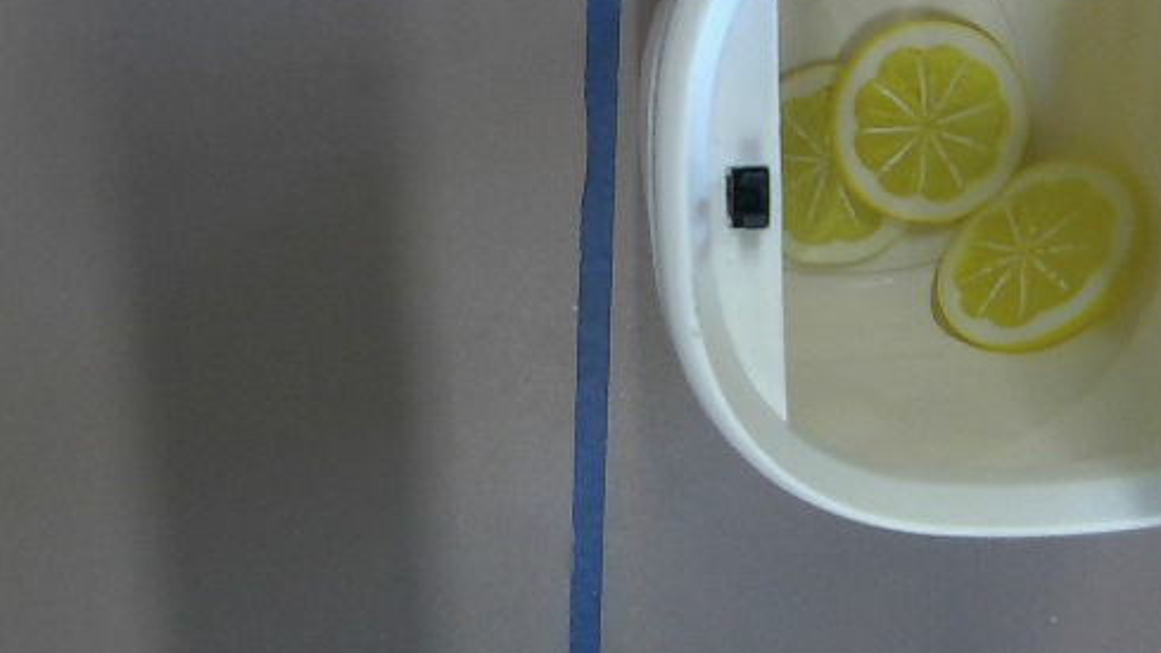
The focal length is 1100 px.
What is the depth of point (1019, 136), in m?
0.323
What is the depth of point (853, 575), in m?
0.351
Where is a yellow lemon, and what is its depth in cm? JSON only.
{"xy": [1036, 267], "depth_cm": 30.3}
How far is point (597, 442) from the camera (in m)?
0.348
